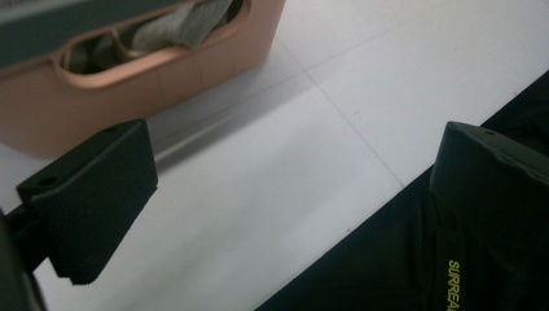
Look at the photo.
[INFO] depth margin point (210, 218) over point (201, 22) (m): 0.03
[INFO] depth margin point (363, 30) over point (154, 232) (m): 0.09
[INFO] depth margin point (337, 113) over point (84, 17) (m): 0.11
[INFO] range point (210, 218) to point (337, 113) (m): 0.11
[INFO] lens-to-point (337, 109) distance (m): 0.20
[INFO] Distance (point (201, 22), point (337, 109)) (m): 0.11
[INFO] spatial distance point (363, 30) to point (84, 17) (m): 0.21
